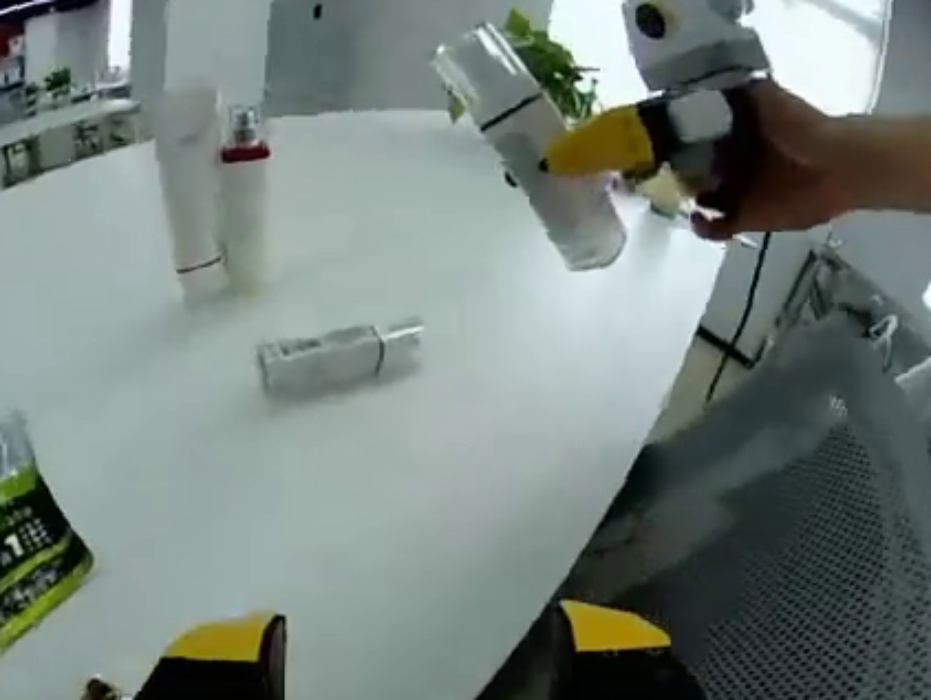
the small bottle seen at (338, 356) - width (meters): 0.042
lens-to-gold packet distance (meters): 0.139
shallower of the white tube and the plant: white tube
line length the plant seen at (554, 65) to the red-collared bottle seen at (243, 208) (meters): 0.959
